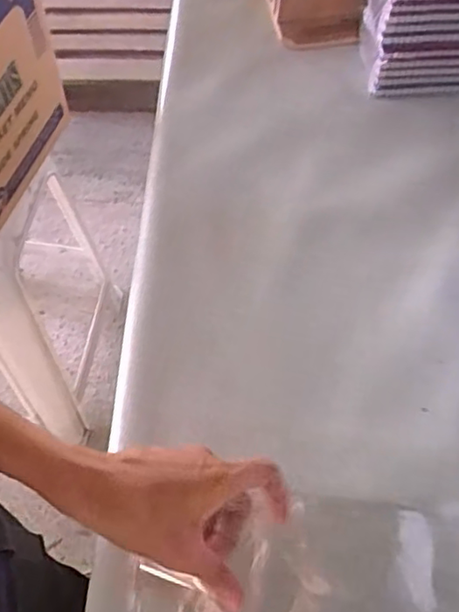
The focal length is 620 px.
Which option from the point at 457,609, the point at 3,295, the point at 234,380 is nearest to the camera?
the point at 457,609

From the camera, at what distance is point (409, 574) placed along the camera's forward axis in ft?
1.391

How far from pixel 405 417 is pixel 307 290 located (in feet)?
0.410

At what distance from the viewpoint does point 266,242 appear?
1.805ft

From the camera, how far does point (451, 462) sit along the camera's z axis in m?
0.458

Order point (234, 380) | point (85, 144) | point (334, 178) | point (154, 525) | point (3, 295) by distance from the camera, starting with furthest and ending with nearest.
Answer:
point (85, 144) → point (3, 295) → point (334, 178) → point (234, 380) → point (154, 525)

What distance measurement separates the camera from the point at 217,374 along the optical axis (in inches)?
19.27

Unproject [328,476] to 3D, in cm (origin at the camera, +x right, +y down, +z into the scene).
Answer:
(6.8, 12.0, 44.9)

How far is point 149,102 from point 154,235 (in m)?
1.157

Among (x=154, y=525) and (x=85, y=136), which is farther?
(x=85, y=136)

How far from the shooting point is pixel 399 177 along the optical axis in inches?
23.02

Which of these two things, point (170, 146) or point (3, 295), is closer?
point (170, 146)

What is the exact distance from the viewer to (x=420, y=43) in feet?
1.937

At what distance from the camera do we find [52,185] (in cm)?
110.6

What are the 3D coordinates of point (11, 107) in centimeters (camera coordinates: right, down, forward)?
(-27.9, -25.5, 76.6)

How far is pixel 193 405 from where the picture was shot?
18.74 inches

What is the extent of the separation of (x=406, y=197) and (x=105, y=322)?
91.8 centimetres

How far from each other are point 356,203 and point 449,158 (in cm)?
10.8

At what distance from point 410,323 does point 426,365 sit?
0.120ft

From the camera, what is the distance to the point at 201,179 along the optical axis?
584 millimetres

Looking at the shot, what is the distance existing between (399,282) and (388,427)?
0.404 feet

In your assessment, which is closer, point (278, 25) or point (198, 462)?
point (198, 462)

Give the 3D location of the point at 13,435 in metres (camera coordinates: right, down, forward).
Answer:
(-0.122, 0.073, 0.342)
